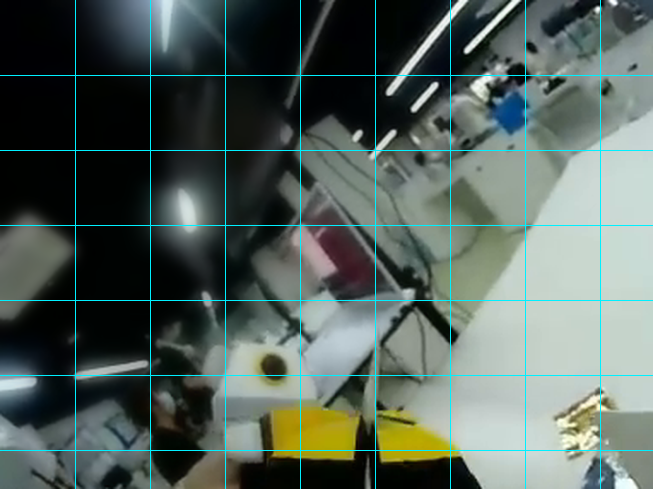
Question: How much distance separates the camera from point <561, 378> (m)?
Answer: 0.33 metres

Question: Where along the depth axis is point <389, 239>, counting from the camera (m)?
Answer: 4.37 metres

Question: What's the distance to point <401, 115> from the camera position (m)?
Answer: 5.15 metres

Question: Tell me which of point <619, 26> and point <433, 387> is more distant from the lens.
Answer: point <619, 26>

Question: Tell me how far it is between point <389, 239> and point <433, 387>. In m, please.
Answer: 3.87 metres

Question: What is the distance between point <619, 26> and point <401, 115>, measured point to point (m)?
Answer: 3.41 metres

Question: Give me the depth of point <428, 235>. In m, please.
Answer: 3.65 metres

